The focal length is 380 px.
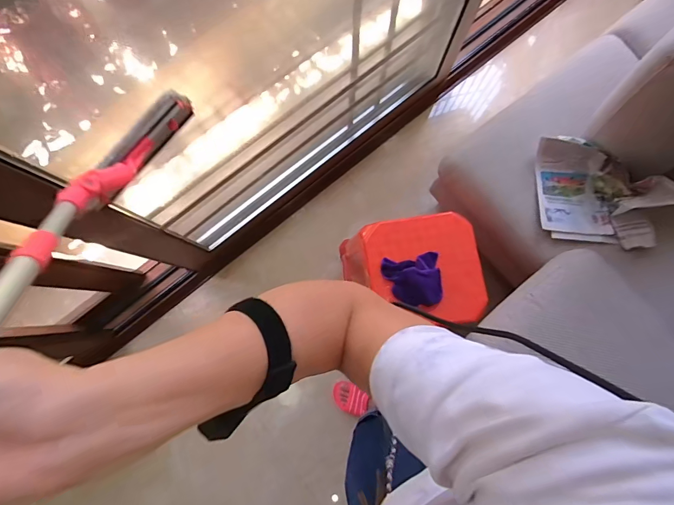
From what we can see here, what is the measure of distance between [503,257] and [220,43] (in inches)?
55.10

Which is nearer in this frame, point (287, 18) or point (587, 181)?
point (587, 181)

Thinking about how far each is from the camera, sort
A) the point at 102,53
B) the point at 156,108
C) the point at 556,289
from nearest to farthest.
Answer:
the point at 156,108 → the point at 556,289 → the point at 102,53

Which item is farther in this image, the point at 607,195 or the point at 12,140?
the point at 12,140

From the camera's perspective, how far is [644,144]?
0.916 metres

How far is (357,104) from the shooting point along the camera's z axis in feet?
3.907

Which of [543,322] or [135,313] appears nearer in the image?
[543,322]

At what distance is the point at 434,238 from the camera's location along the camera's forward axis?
3.020ft

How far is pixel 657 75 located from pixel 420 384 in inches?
33.10

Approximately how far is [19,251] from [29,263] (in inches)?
0.55

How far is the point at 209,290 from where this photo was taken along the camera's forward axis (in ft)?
4.445

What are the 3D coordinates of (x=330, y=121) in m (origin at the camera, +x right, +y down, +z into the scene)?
(-0.021, -0.413, 1.170)

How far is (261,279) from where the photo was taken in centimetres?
130.8

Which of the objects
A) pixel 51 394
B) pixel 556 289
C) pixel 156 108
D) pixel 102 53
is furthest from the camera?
pixel 102 53

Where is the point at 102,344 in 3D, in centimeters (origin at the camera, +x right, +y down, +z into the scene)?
(-76.4, 29.8, 121.9)

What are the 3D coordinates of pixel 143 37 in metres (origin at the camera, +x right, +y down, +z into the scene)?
(-0.672, -0.747, 1.271)

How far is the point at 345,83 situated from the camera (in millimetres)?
1044

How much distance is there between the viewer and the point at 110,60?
1.166 meters

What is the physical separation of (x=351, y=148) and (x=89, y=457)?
1.265 meters

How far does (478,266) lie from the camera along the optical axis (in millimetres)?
895

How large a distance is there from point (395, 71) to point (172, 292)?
107.2cm

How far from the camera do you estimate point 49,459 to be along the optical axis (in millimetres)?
187

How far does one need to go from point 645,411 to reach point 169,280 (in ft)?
4.417
